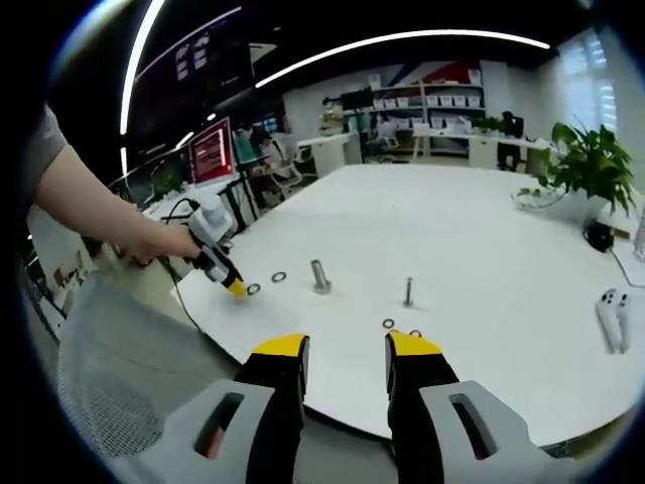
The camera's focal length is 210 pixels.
<question>Which is nearest the camera out of pixel (471, 262) and pixel (388, 69)?</question>
<answer>Pixel (471, 262).</answer>
<question>Of pixel (464, 134) and pixel (180, 295), which has the smaller depth?</question>
<answer>Pixel (180, 295).</answer>
<question>Report the depth difference of pixel (469, 185) with respect to pixel (269, 325). Roughly is fine.</question>
<answer>~39 cm.</answer>
<question>distance camera pixel (362, 122)
Roughly is fine.</question>
<answer>~387 cm.</answer>
